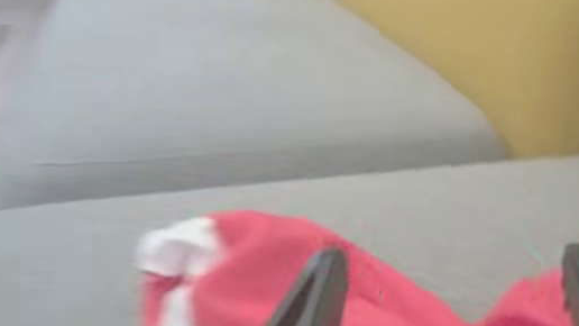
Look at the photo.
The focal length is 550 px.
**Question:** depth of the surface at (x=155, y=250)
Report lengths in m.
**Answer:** 0.256 m

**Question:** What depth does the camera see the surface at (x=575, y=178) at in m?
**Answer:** 0.449 m

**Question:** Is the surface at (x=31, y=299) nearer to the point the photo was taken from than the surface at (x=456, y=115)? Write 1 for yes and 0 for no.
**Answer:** 1

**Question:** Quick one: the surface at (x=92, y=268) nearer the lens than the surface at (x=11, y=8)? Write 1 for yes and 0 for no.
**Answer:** 1

